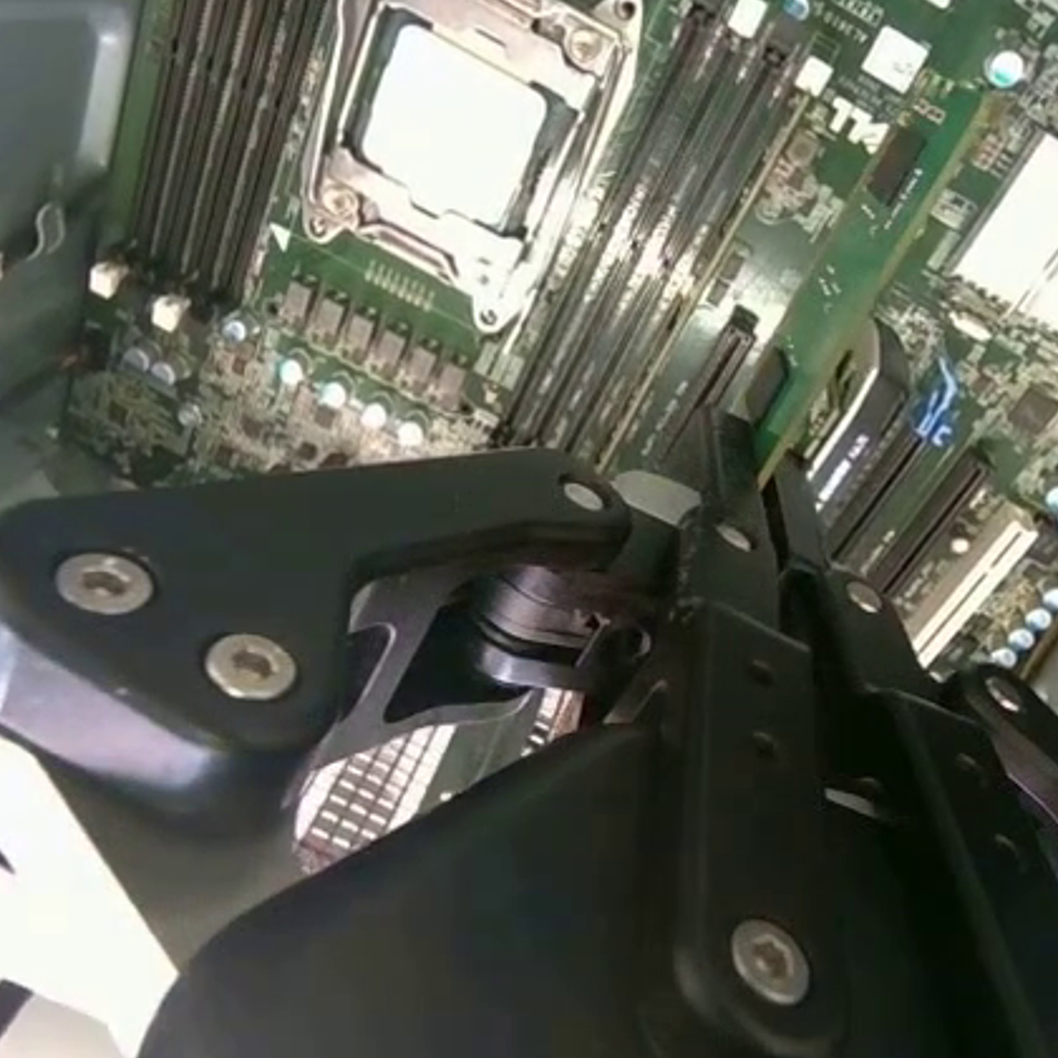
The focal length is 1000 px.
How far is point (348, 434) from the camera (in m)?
0.327
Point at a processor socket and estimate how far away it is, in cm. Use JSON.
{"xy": [474, 96], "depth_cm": 26.3}
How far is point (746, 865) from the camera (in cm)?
7.2
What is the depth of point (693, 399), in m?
0.303
